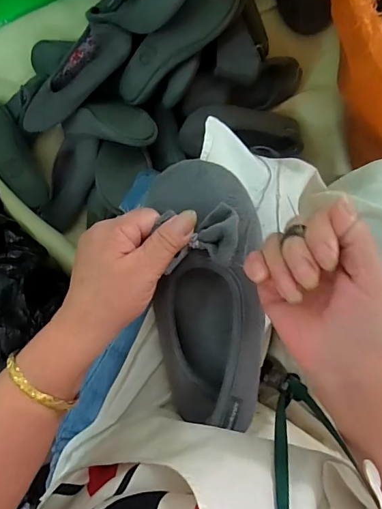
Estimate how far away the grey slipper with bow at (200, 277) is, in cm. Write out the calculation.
Opposite edges: (196, 158), (222, 428)
Physical size ≈ 22.0 cm
Size in the image = √((222 - 196)² + (428 - 158)²) = 271 px
Focal length ≈ 400 px
Distance = focal length · physical size / size in the image = 400 · 22.0 / 271 = 32.5 cm
